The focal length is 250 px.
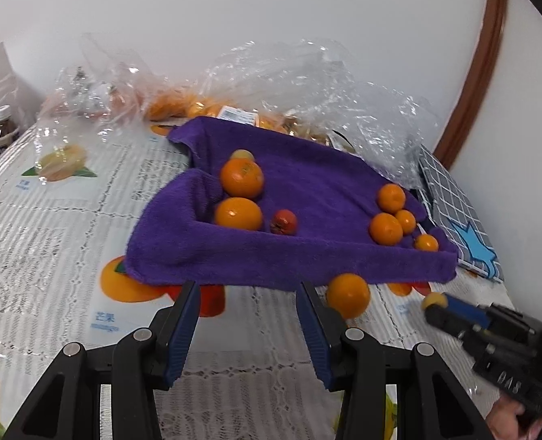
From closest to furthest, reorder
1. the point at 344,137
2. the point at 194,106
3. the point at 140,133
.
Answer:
the point at 140,133, the point at 194,106, the point at 344,137

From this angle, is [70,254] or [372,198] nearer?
[70,254]

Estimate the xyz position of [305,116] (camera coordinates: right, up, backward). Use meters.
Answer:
(0.064, 0.182, -0.411)

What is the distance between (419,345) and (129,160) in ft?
0.93

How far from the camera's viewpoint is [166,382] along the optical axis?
0.06 metres

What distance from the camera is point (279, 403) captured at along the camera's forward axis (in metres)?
0.11

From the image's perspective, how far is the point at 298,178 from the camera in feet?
1.04

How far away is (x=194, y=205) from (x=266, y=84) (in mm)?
326

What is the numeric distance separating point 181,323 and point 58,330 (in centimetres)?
9.1

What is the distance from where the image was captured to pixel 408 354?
0.224 feet

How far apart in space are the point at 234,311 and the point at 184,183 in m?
0.10

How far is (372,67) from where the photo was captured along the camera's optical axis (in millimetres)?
462

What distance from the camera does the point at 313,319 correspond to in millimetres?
89

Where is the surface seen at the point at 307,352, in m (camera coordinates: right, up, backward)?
(0.025, -0.087, -0.146)

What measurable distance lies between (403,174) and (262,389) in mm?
404

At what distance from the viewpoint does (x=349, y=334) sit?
7.8 centimetres

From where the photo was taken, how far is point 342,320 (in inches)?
3.45

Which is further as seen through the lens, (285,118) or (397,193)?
(285,118)

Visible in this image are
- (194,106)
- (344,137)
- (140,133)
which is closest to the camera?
(140,133)

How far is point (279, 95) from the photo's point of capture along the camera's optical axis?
0.41m

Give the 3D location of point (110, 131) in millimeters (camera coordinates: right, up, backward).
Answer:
(-188, 107, -237)

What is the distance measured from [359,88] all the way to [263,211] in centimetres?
31.9
